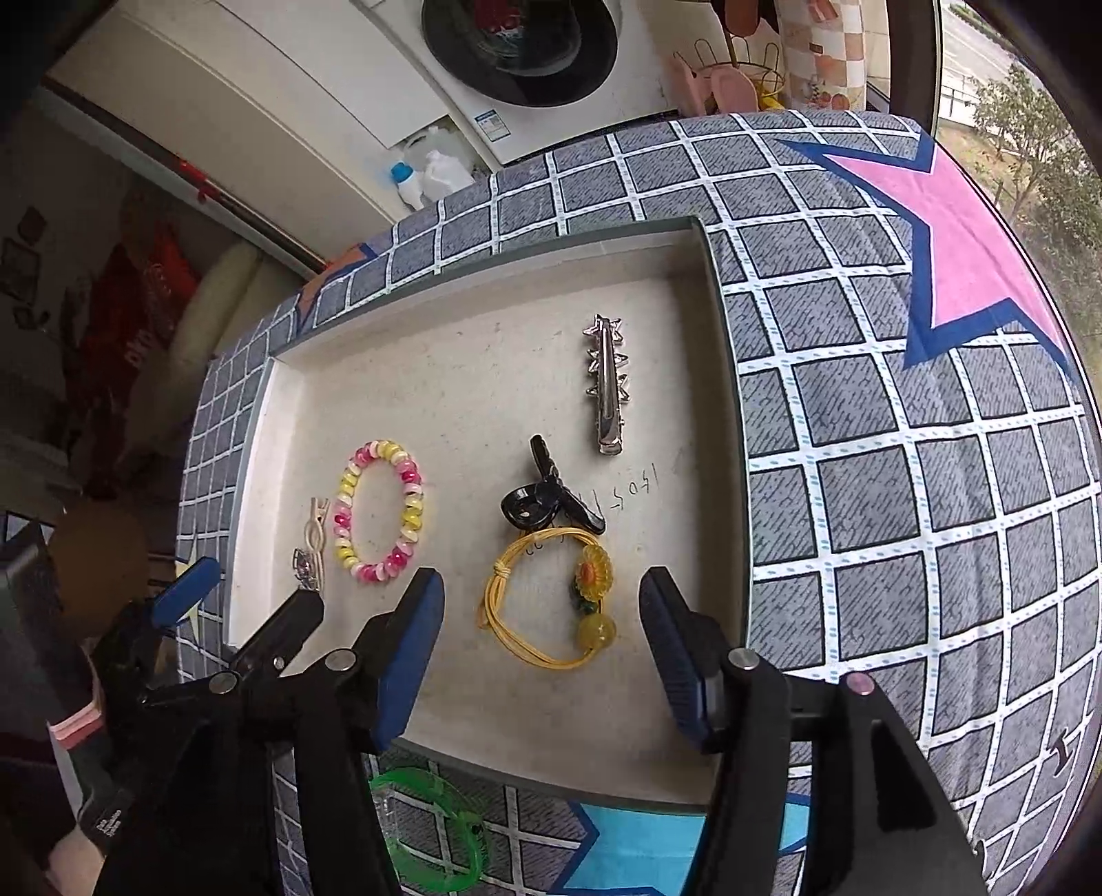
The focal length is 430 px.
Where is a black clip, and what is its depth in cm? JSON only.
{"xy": [529, 508], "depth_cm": 15.1}
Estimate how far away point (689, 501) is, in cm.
14.4
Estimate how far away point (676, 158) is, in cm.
18.4
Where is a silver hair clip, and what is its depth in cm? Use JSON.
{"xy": [606, 362], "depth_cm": 16.3}
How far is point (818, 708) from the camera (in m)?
0.06
